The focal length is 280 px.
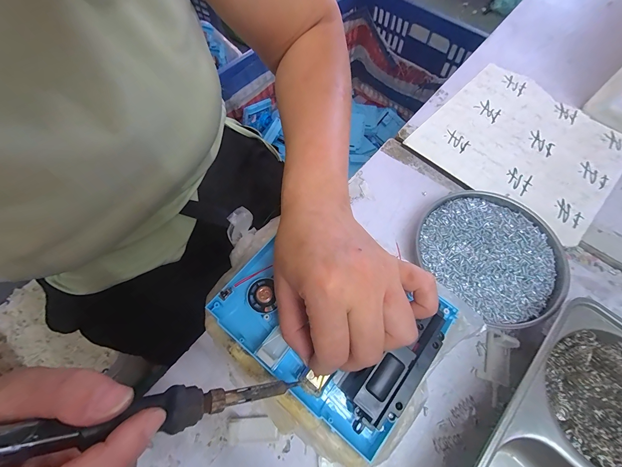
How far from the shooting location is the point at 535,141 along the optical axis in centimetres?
35.2

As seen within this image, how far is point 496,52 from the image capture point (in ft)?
1.431

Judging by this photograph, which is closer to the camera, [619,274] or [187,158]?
[187,158]

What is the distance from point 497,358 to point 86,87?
0.367 metres

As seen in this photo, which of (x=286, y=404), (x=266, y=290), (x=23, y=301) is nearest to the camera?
(x=286, y=404)

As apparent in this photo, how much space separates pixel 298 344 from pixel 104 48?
0.721 ft

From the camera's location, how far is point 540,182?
324 mm

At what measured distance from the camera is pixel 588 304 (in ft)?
0.752

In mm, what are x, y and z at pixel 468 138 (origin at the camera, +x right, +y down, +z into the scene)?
(196, -119, 350)

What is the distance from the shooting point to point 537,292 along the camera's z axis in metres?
0.258

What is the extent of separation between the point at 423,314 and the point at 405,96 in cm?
119.8

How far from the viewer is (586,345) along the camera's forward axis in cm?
22.3

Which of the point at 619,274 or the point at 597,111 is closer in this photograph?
the point at 619,274

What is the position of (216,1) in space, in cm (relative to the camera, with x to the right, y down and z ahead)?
(-8.1, -19.9, 24.0)

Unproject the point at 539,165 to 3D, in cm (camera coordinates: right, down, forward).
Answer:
(27.6, -8.3, 33.8)

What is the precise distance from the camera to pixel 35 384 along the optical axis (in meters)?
0.128

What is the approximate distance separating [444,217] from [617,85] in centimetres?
27.9

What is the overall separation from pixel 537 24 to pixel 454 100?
0.273 m

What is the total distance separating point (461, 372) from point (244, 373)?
18.9 centimetres

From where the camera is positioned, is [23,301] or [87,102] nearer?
[87,102]

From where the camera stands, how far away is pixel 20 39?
5.47 inches

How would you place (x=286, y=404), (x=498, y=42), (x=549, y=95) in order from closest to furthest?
(x=286, y=404) < (x=549, y=95) < (x=498, y=42)

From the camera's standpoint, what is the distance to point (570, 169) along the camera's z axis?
1.097 ft
